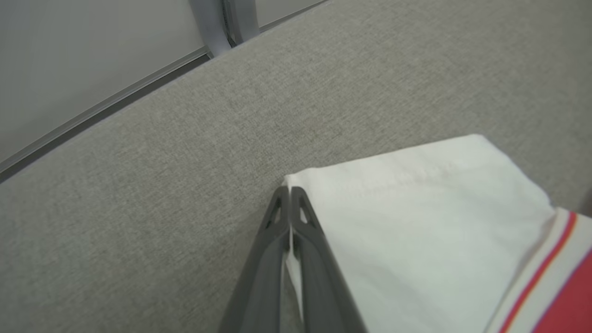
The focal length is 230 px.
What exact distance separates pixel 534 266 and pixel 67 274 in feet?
0.68

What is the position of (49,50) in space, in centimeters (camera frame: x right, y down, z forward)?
(-32.4, -16.8, 27.4)

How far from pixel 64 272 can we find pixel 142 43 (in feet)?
1.29

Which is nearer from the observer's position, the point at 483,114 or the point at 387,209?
the point at 387,209

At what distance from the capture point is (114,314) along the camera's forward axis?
86 millimetres

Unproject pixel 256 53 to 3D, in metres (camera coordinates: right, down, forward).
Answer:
(-0.022, -0.071, 0.128)

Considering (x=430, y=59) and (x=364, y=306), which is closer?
(x=364, y=306)

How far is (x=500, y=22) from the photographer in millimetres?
155

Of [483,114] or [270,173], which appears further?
[483,114]

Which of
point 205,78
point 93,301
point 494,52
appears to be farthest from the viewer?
point 494,52

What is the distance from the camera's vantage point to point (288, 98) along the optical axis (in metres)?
0.12

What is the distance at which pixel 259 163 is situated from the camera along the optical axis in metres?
0.11

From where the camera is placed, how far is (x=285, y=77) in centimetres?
12.2

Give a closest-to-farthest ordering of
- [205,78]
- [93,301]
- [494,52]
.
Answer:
[93,301] < [205,78] < [494,52]

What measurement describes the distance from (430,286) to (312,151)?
0.260ft

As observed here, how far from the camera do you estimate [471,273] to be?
9.8cm

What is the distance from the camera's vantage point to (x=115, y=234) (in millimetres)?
94

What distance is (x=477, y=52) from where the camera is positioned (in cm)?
14.1

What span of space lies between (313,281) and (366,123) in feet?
0.28

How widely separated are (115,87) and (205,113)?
38.9cm

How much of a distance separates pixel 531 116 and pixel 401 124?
9.0 centimetres

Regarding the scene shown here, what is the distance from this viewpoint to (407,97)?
125mm

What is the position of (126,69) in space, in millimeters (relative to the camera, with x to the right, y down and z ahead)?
(-283, -181, 364)
